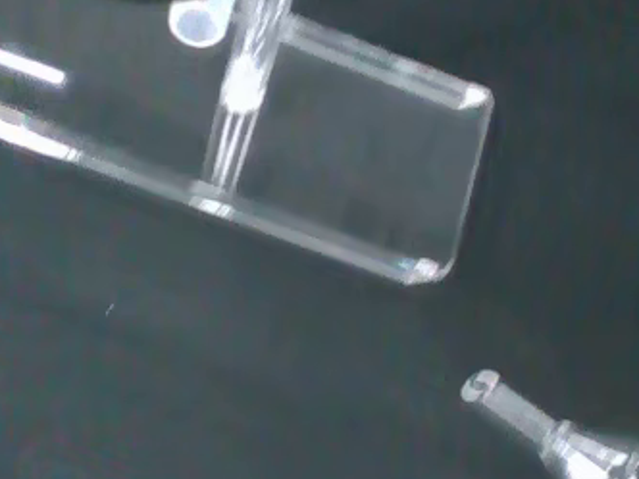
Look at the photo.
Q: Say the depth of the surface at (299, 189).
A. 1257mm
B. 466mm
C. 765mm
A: B. 466mm
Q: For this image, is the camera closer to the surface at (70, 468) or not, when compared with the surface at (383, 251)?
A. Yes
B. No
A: A. Yes
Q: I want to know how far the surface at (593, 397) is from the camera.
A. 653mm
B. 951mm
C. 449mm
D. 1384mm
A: C. 449mm
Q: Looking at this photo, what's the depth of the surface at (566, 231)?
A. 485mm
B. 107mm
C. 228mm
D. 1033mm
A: A. 485mm
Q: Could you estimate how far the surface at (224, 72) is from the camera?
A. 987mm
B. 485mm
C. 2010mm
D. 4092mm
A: B. 485mm
